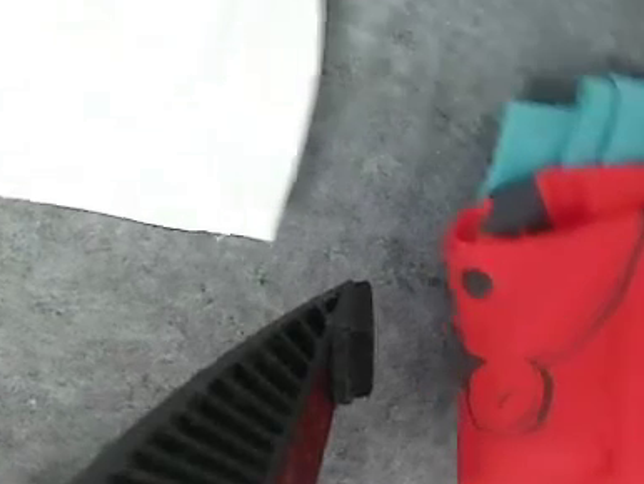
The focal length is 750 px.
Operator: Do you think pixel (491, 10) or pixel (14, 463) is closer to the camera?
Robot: Pixel (491, 10)
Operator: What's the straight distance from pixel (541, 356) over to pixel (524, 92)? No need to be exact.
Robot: About 3 inches
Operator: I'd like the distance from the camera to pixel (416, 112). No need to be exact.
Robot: About 9 inches
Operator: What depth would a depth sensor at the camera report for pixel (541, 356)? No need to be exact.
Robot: About 8 inches
